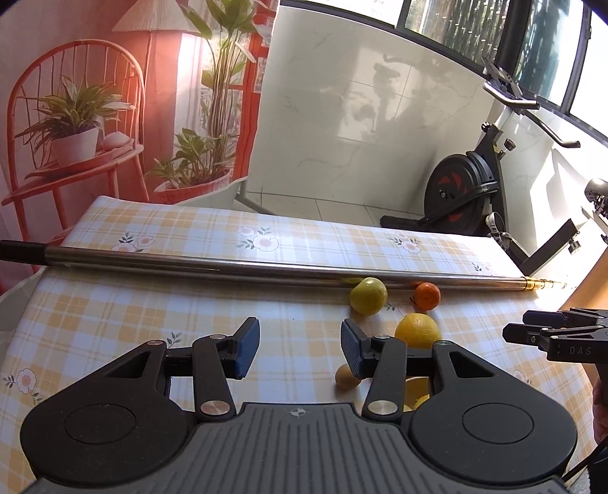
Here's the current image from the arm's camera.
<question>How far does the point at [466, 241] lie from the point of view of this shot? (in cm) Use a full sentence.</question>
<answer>In this image, the depth of the point at [466, 241] is roughly 58.1 cm.</answer>
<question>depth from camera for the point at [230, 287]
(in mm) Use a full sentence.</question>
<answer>The distance from the camera to the point at [230, 287] is 346 mm.</answer>
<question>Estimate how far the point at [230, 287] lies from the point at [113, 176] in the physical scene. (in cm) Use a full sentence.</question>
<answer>The distance of the point at [113, 176] from the point at [230, 287] is about 63.3 cm.</answer>
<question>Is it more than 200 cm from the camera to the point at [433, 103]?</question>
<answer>No.</answer>
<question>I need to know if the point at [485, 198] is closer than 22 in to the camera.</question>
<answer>No.</answer>
